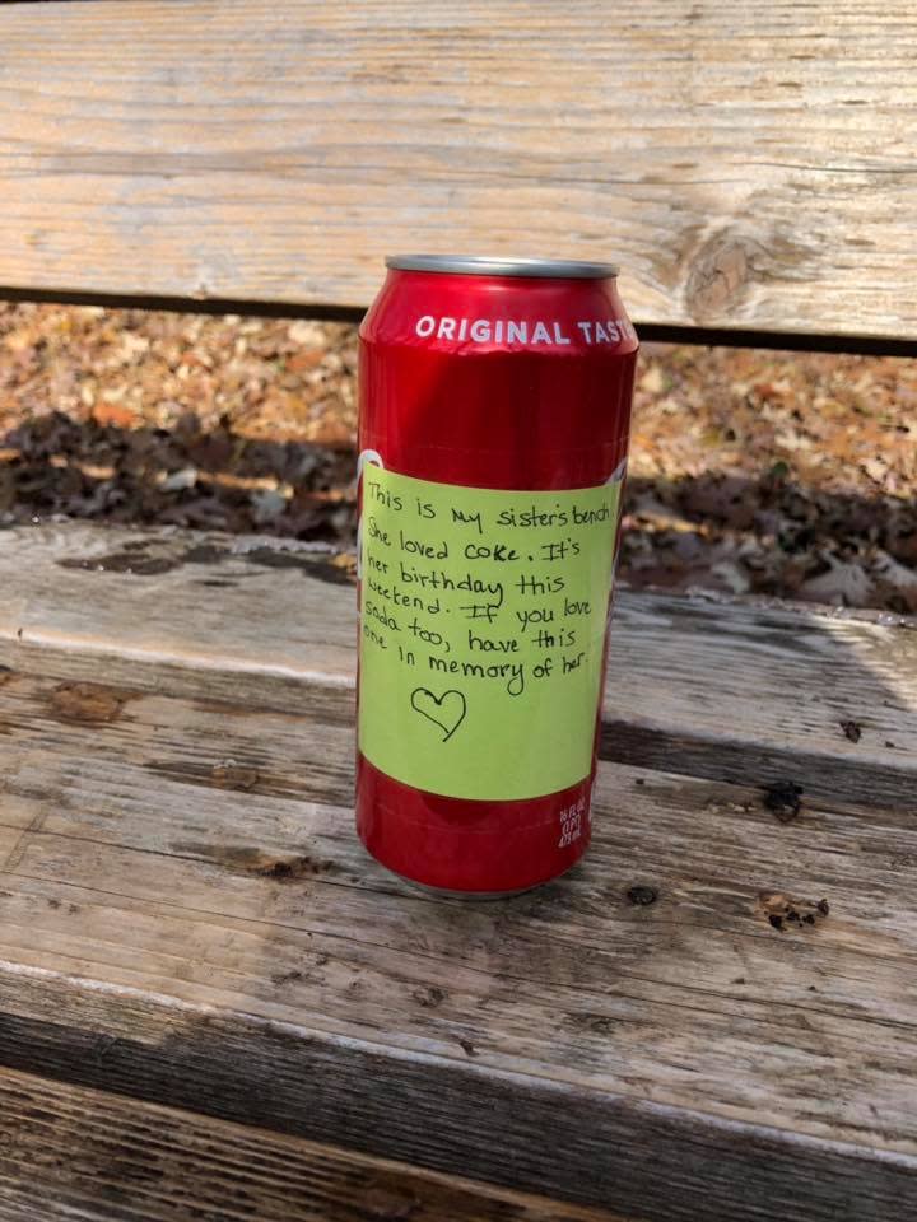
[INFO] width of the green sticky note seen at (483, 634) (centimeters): 7.6
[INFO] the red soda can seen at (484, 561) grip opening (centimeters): 6.1
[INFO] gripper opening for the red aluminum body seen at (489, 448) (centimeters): 5.9
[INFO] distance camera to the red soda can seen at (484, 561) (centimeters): 37.7
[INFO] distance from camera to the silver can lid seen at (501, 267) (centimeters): 37.2
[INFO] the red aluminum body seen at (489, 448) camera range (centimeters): 37.4
